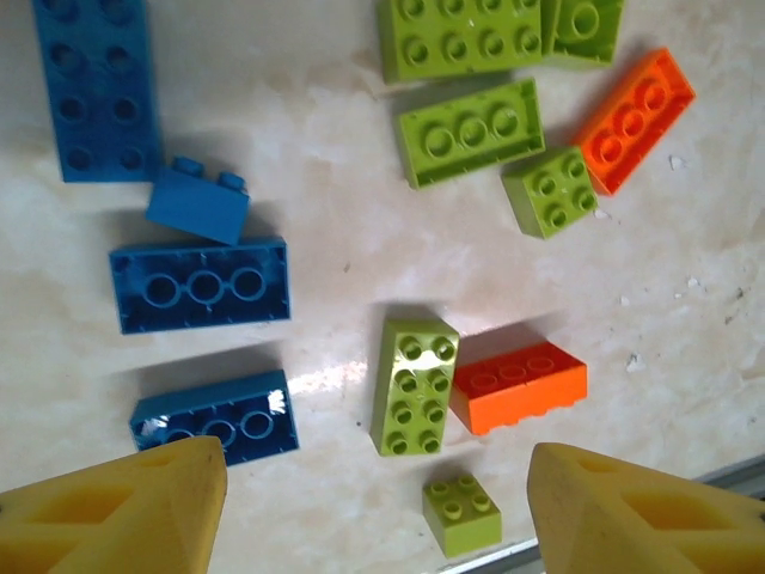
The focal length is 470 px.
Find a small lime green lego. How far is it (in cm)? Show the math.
Location: (551, 194)
Edge pixels: (539, 160), (564, 227)
Apparent size = sqrt((564 - 539)**2 + (227 - 160)**2) = 72 px
Physical size ~ 3.3 cm
Distance from the camera = focal length * physical size / apparent size = 470 * 3.3 / 72 = 21.5 cm
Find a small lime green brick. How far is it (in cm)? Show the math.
Location: (463, 517)
Edge pixels: (429, 524), (493, 504)
Apparent size = sqrt((493 - 429)**2 + (524 - 504)**2) = 67 px
Physical size ~ 3.5 cm
Distance from the camera = focal length * physical size / apparent size = 470 * 3.5 / 67 = 24.6 cm
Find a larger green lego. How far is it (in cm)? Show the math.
Location: (418, 353)
Edge pixels: (405, 453), (423, 320)
Apparent size = sqrt((423 - 405)**2 + (453 - 320)**2) = 134 px
Physical size ~ 6.4 cm
Distance from the camera = focal length * physical size / apparent size = 470 * 6.4 / 134 = 22.4 cm
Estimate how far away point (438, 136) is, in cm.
20.3
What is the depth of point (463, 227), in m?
0.226
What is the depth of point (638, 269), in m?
0.261
